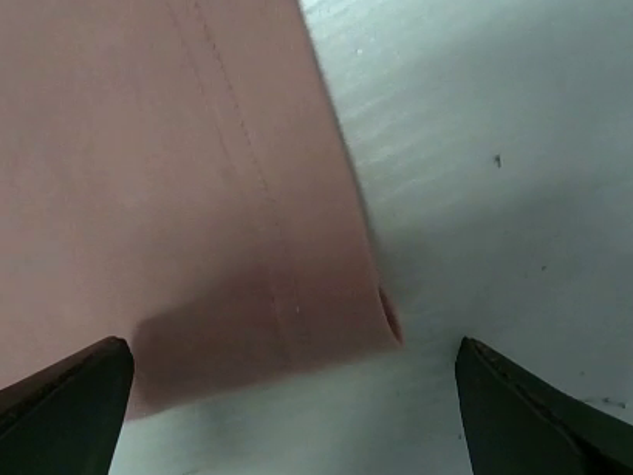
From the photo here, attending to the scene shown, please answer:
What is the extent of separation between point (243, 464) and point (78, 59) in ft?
0.373

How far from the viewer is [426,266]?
0.141 meters

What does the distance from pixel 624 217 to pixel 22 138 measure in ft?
0.449

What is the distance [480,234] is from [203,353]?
0.251ft

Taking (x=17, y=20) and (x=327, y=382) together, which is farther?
(x=327, y=382)

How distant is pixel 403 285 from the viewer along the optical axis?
0.143 m

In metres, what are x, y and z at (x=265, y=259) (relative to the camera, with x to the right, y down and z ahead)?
(-0.012, 0.005, 0.145)

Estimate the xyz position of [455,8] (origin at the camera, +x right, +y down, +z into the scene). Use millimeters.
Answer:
(27, -44, 121)

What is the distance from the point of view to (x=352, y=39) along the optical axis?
126mm

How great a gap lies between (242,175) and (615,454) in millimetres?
93

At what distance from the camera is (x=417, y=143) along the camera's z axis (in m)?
0.131

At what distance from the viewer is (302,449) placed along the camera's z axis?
0.538 feet

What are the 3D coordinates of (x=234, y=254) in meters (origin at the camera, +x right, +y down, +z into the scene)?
(-0.020, 0.004, 0.146)

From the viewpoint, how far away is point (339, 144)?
0.438ft

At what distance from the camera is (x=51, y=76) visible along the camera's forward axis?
0.137 m

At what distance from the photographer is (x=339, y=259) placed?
0.468 ft

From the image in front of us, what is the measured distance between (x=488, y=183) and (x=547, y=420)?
0.056 m

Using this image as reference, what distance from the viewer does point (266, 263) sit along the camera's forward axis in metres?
0.146

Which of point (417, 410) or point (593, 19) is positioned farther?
point (417, 410)

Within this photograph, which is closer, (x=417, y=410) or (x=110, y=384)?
(x=110, y=384)

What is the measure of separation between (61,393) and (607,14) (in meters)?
0.124
